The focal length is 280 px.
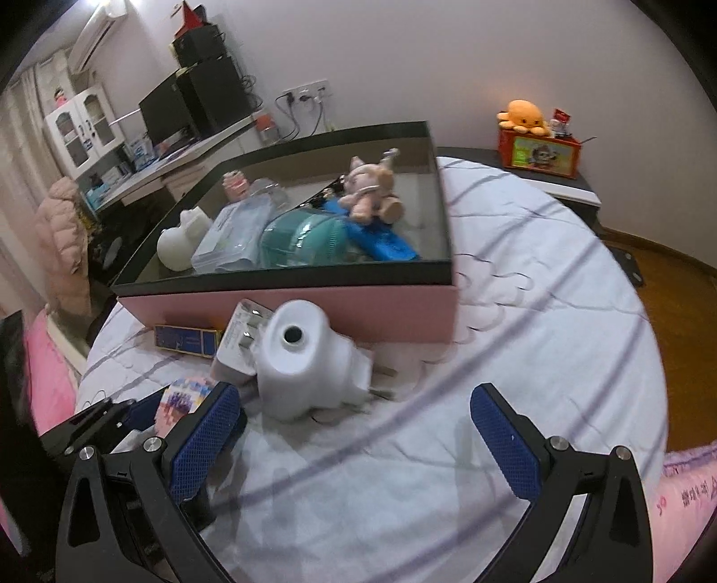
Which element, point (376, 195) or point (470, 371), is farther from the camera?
point (376, 195)

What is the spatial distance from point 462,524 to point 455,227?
0.202m

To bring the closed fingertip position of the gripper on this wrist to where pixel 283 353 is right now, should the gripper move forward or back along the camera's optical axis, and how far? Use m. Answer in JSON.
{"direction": "back", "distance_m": 0.018}

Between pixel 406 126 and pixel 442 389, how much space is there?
0.874 ft

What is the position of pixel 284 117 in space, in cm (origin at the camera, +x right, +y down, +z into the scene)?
(-34.3, -95.5, 111.6)

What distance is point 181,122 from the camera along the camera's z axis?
104.6cm

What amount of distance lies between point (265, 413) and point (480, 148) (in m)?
1.299

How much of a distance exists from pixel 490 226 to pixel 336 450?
19.5 cm

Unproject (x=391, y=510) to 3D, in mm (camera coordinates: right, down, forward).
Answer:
(17, 90, 99)

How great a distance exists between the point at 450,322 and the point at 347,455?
0.083 metres

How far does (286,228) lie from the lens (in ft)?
0.522

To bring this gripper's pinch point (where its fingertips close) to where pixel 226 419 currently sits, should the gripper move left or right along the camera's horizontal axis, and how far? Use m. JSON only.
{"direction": "left", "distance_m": 0.051}

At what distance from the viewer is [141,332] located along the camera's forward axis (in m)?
0.216

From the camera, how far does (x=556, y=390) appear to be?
0.363 feet

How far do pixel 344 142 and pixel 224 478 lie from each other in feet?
1.084

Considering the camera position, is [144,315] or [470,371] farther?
[144,315]

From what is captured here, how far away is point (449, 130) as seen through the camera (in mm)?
978

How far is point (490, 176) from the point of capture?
24.2 centimetres

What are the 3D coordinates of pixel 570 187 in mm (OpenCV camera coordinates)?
(799, -443, 706)

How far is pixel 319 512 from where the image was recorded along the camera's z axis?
0.104 meters

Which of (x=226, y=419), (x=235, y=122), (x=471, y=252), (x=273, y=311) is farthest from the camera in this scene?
(x=235, y=122)

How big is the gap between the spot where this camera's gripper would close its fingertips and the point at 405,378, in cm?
2.9

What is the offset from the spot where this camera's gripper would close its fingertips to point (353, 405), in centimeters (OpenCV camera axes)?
(-0.1, 1.4, 0.8)

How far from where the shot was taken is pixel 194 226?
0.229 m

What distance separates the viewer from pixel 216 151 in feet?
2.974

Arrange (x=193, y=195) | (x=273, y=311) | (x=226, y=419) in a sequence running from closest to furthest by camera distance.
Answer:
(x=226, y=419), (x=273, y=311), (x=193, y=195)

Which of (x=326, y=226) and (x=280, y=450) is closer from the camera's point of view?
(x=280, y=450)
